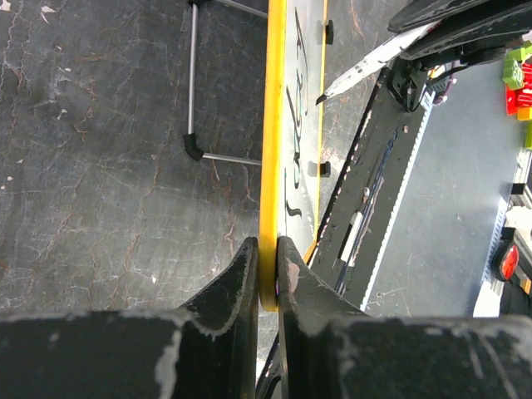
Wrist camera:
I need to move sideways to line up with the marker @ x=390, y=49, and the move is 64 mm right.
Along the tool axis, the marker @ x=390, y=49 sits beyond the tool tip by 99 mm.
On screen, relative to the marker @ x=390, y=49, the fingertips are lower.
